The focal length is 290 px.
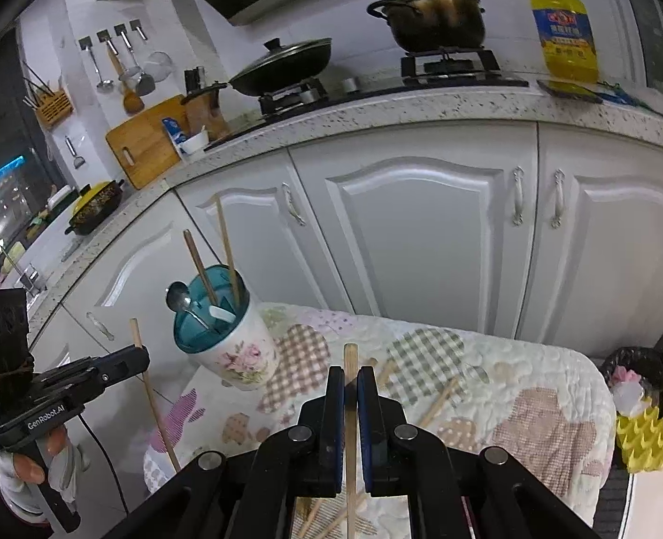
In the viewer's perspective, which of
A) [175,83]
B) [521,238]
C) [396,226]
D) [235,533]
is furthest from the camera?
[175,83]

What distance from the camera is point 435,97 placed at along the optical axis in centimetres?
33.8

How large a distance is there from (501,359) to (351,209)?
0.405 meters

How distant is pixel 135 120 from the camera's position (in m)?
0.827

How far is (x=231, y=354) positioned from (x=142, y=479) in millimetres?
814

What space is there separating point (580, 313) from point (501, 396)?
428 millimetres

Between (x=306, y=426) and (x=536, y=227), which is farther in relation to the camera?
(x=536, y=227)

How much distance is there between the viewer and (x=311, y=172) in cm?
55.6

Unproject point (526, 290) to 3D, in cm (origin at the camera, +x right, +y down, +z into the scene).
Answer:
(41.0, 3.4, 51.2)

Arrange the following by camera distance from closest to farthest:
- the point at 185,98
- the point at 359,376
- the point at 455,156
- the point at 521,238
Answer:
the point at 359,376 → the point at 455,156 → the point at 521,238 → the point at 185,98

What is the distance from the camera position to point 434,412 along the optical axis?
0.270m

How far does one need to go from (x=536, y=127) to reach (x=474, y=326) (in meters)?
0.500

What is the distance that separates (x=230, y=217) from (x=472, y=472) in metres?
0.794

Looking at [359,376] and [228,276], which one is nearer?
[359,376]

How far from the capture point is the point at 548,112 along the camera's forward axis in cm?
26.7

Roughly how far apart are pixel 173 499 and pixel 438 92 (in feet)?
1.541

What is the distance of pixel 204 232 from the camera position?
2.832 ft

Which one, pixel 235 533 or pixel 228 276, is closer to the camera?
pixel 235 533

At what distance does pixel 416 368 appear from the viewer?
1.058ft

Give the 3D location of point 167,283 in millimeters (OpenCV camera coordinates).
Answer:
(-497, 30, 779)

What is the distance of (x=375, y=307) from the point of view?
0.773m

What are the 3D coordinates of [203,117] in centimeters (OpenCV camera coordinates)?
(-49.9, -60.3, 93.9)

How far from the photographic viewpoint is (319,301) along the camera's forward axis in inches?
33.97
